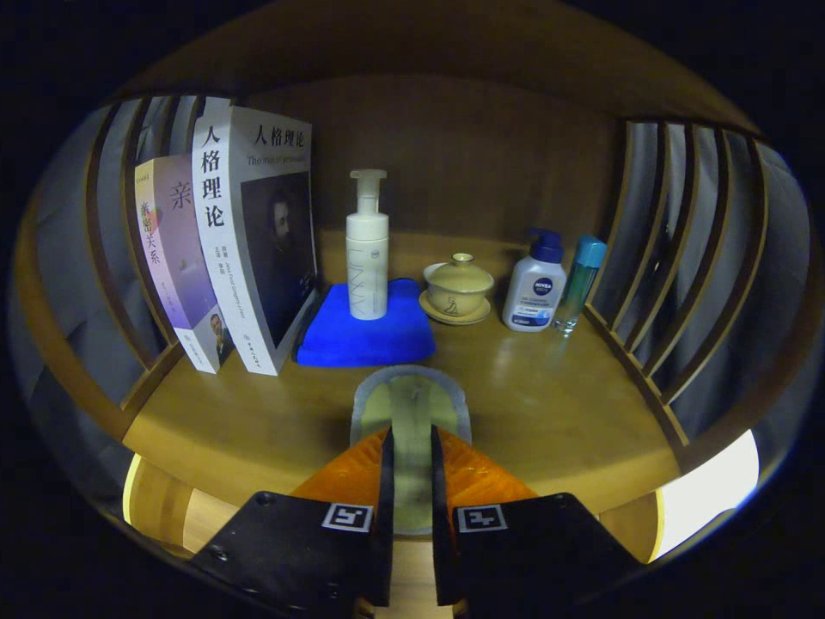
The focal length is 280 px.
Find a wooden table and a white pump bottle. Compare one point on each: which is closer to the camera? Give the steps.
Wooden table: at (551, 413), depth ≈ 22.2 cm
White pump bottle: at (366, 249), depth ≈ 25.4 cm
Comparison: 22.2 < 25.4
Closer to the camera: wooden table
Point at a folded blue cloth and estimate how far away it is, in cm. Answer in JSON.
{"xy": [366, 340], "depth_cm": 26.2}
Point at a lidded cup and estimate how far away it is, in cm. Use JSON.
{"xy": [457, 288], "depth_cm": 28.8}
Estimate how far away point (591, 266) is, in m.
0.269
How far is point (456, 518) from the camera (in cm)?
6.1
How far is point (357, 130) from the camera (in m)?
0.253
